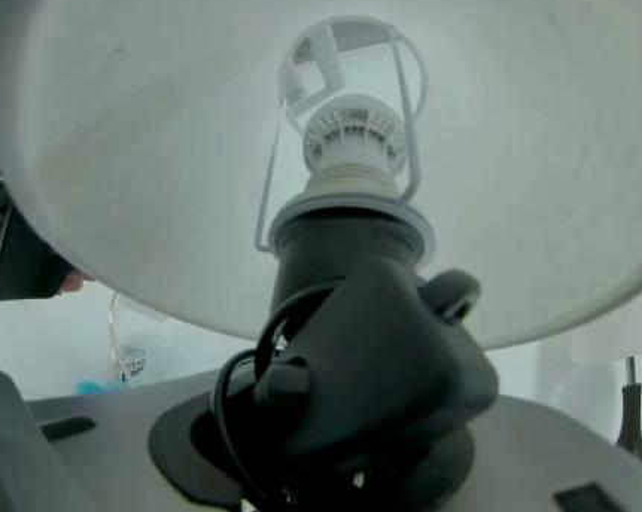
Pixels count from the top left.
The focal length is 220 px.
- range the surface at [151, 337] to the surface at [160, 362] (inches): 3
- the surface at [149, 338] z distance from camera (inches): 20
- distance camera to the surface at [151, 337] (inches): 20
